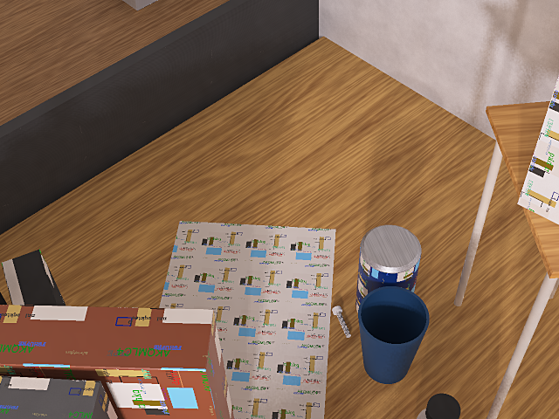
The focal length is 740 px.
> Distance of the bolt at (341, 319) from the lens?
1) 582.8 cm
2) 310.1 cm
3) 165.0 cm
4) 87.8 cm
4
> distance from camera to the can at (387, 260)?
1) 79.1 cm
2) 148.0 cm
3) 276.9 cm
1
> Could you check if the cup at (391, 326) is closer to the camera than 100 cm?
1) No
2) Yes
2
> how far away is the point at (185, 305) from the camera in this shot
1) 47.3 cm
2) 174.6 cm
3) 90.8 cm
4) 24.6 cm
3
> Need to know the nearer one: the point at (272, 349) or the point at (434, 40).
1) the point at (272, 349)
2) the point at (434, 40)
1
